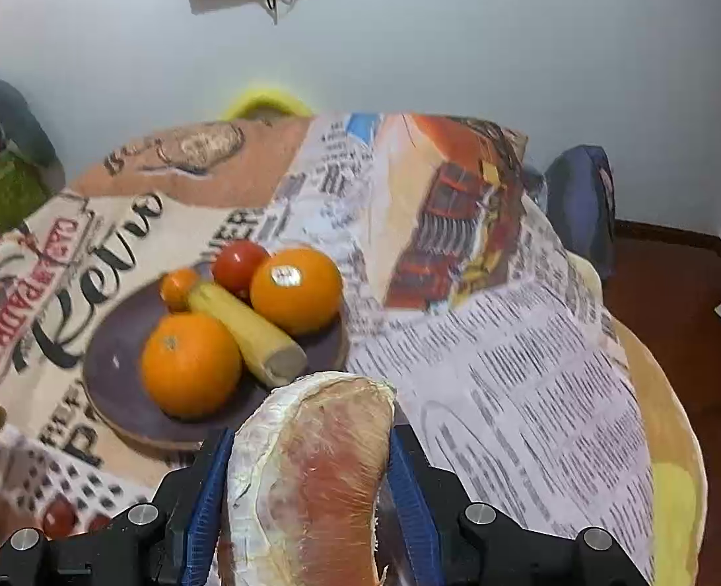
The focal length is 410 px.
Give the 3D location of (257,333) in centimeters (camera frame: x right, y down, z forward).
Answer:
(-6.5, 2.5, 25.1)

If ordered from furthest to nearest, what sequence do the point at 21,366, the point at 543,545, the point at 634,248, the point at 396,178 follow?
the point at 634,248 > the point at 396,178 > the point at 21,366 > the point at 543,545

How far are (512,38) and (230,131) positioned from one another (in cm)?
102.6

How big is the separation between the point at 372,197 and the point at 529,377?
251 millimetres

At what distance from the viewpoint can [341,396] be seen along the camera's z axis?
10.6 centimetres

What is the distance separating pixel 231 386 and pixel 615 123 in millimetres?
1587

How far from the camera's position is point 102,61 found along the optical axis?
1057 mm

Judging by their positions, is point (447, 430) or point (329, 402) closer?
point (329, 402)

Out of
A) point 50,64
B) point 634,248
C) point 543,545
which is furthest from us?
point 634,248

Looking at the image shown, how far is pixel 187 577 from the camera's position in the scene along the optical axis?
0.184 feet

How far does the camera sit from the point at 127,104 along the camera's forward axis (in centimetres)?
117.7

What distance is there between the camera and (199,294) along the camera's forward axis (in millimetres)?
286

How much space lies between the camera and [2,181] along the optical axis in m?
1.06

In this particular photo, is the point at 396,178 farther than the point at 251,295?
Yes

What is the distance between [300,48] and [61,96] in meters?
0.92

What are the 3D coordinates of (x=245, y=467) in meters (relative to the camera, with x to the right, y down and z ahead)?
(-0.027, 0.042, 0.089)

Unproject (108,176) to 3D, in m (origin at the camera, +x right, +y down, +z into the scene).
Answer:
(-0.360, -0.183, 0.500)

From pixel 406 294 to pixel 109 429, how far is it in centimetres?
24.7

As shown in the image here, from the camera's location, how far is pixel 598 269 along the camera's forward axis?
3.942ft

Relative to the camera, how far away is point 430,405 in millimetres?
245

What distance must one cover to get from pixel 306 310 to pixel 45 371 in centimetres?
23.0

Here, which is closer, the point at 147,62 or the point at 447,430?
the point at 447,430

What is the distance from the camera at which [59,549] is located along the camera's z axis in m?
0.05
